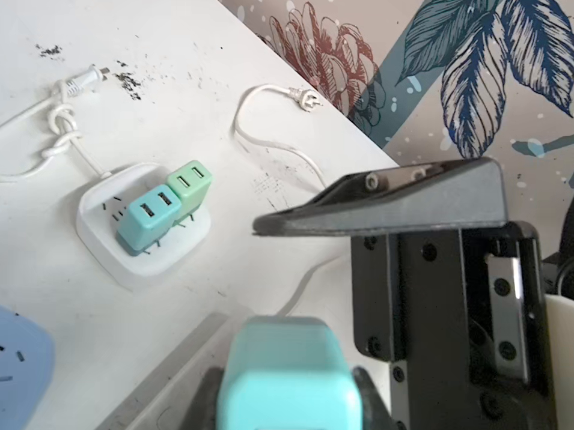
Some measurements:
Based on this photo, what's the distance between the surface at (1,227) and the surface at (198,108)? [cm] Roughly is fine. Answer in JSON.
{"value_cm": 26}
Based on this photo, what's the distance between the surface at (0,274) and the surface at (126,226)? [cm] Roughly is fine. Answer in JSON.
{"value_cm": 10}
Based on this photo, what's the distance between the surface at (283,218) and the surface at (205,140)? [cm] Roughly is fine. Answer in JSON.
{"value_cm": 41}
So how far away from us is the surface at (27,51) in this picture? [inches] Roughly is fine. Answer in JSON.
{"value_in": 18}
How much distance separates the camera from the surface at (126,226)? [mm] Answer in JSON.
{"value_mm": 323}
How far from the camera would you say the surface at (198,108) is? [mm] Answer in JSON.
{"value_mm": 520}
